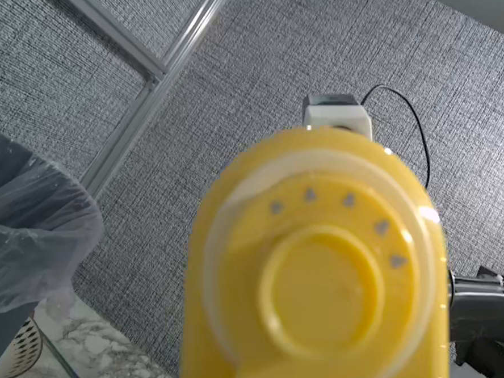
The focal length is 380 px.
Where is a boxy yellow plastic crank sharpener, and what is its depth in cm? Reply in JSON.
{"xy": [351, 299], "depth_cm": 6.2}
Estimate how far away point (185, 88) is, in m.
0.877
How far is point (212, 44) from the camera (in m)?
0.890
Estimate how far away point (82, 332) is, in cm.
64.6
